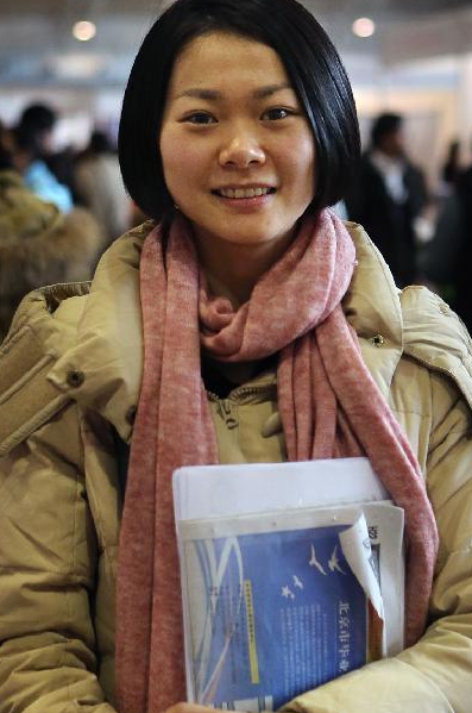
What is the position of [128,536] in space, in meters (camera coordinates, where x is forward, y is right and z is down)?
(1.43, -0.11, 0.19)

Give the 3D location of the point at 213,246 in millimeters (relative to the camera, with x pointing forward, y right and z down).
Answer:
(1584, -27, -129)

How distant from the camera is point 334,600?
1.37 metres

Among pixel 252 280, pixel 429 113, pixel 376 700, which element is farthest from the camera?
pixel 429 113

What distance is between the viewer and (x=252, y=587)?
1.33 meters

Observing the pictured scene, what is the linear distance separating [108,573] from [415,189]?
22.9ft

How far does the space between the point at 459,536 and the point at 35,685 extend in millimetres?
488

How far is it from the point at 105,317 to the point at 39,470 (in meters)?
0.18

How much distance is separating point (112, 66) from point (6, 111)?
2.82 m

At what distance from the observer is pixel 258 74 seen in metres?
1.46

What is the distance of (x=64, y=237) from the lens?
2776mm

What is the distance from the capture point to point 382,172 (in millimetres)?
6970

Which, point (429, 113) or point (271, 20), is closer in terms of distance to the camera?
point (271, 20)

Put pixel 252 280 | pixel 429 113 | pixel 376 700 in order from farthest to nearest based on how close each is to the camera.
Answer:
pixel 429 113
pixel 252 280
pixel 376 700

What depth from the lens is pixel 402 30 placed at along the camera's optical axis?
11261 millimetres

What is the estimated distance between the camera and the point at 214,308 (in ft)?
5.00

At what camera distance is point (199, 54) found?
58.2 inches

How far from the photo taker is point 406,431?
1487 millimetres

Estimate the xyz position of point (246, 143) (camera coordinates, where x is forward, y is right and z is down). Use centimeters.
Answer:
(145, 1, -23)

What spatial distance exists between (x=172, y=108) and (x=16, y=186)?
1353 mm

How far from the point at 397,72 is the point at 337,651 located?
11115mm

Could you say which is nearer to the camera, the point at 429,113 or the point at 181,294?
the point at 181,294

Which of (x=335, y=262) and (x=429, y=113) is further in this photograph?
(x=429, y=113)
